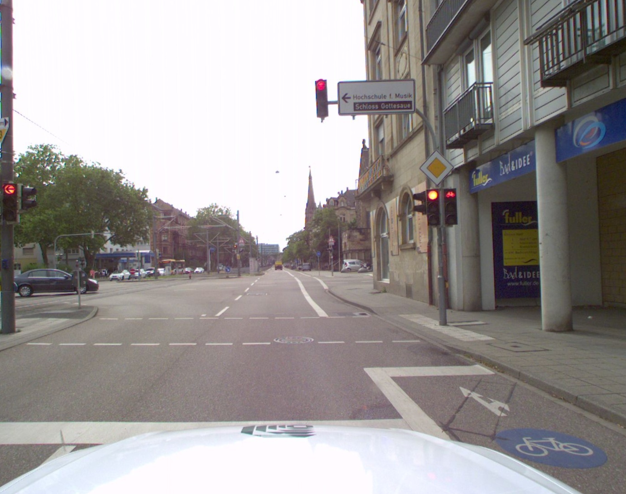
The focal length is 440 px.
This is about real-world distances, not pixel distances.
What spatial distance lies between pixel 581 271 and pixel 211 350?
1065cm

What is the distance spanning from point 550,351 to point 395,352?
7.18ft

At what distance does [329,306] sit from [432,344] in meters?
7.65

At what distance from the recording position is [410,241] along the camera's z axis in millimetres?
16722

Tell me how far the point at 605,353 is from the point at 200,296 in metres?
16.6

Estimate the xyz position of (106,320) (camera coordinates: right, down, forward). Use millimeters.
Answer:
(-5546, 1953, 11168)

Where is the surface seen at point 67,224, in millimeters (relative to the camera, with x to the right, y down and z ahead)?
(-37912, -3420, 64024)

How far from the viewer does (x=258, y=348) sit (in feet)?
25.0

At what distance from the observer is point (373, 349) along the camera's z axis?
24.4ft

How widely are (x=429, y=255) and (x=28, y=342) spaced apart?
10828mm

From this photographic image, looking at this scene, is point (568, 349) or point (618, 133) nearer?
point (568, 349)

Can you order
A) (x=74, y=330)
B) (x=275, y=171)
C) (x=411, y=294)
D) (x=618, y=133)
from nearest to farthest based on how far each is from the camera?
(x=618, y=133) < (x=74, y=330) < (x=411, y=294) < (x=275, y=171)

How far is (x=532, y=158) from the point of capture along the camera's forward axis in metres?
9.58

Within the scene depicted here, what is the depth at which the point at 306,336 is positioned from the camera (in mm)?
8874

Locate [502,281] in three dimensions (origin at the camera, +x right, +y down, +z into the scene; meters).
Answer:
(5.16, 0.98, 12.79)

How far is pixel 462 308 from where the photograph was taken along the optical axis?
498 inches

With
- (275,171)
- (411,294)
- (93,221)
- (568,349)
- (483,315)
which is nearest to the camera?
(568,349)

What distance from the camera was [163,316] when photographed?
12.3 metres

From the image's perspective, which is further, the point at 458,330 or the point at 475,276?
the point at 475,276

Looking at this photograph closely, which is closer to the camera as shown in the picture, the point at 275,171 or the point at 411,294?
the point at 411,294

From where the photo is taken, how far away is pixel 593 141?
792 centimetres

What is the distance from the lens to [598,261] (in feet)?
42.5

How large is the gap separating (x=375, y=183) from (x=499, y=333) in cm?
1107
